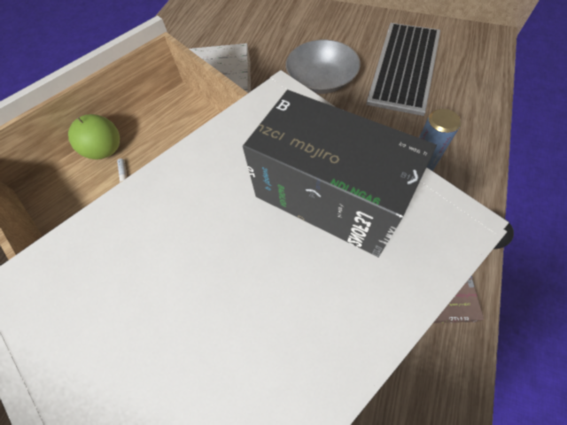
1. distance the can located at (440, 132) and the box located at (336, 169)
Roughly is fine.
394 mm
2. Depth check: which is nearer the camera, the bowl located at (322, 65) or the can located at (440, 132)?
the can
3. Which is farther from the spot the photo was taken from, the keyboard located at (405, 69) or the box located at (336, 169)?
the keyboard
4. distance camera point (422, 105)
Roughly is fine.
714 mm
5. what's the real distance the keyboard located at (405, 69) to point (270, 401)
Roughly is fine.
785 mm
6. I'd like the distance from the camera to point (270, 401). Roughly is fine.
236 mm
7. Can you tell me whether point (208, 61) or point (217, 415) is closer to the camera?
point (217, 415)
